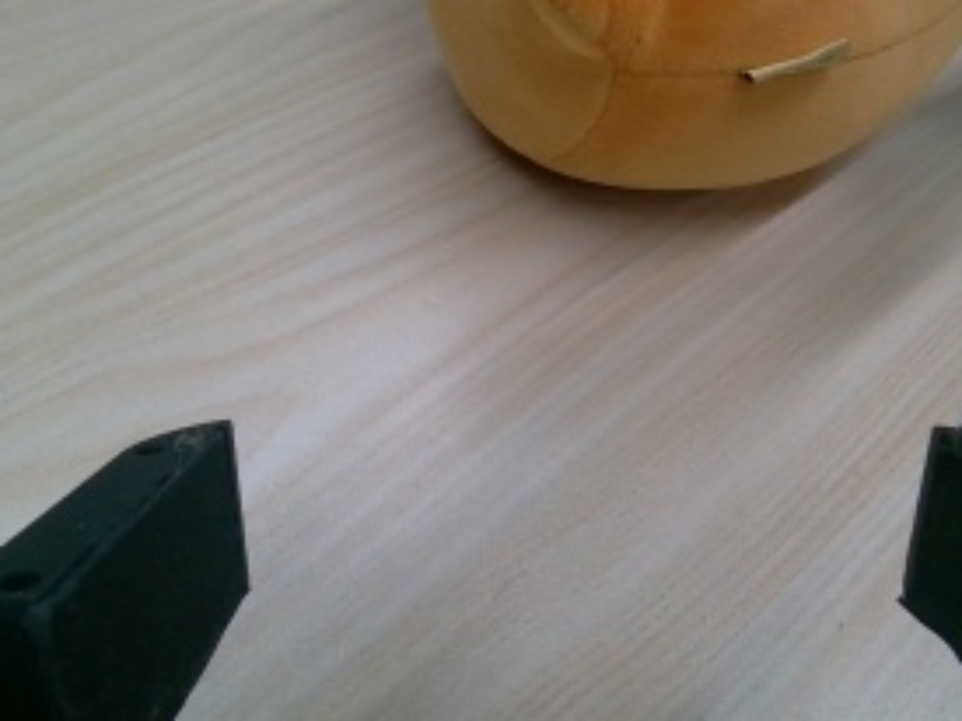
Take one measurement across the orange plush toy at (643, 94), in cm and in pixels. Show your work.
Actual span ≈ 10.7 cm
Edge pixels: (460, 94), (918, 94)
Span in pixels = 918 - 460 = 458 px
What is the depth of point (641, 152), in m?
0.166
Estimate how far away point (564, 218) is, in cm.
19.6
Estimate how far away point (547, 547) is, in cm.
14.3
